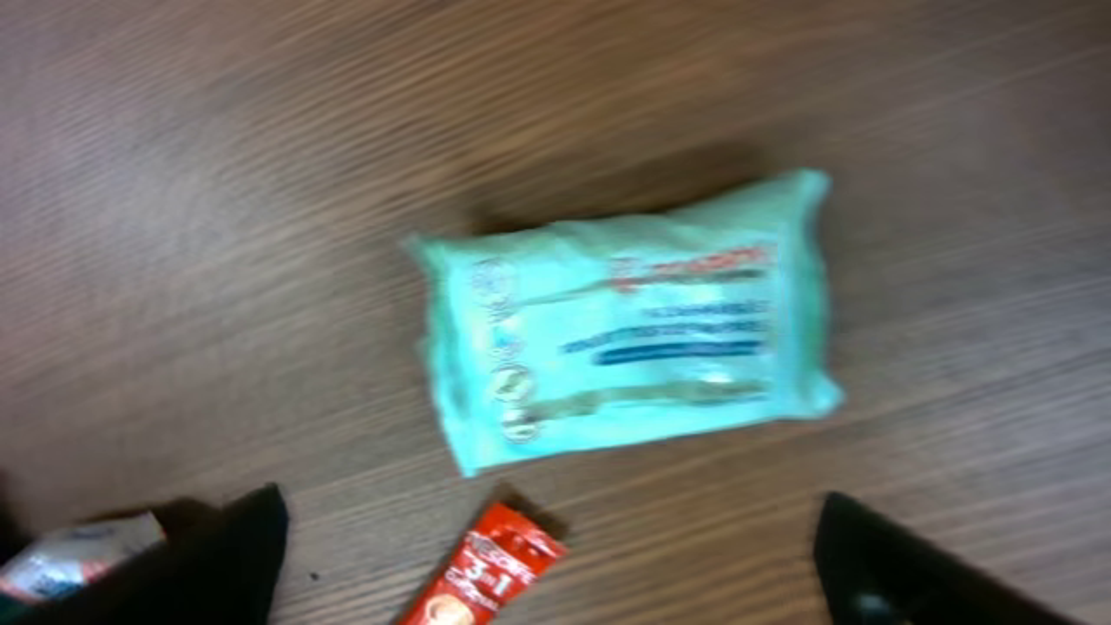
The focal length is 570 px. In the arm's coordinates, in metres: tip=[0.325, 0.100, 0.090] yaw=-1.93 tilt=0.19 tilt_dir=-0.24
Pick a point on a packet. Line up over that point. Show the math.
Packet: at (627, 328)
Going straight down, the gripper lands at: (557, 370)
Offset right in the picture ≈ 0.020 m
Offset up in the picture ≈ 0.014 m
Picture right, in the arm's axes = (cos(yaw), sin(yaw)) = (cos(-1.93), sin(-1.93)) = (-0.352, -0.936)
Picture up, in the arm's axes = (-sin(yaw), cos(yaw)) = (0.936, -0.352)
Move = offset right * picture right + offset up * picture up = 0.020 * (-0.352, -0.936) + 0.014 * (0.936, -0.352) = (0.006, -0.024) m
New position = tip + move = (0.325, 0.100) + (0.006, -0.024) = (0.331, 0.076) m
Distance to move = sqrt(0.006^2 + (-0.024)^2) = 0.025 m
Lined up before moving (within 0.02 m)? 0.025 >= 0.02, so no
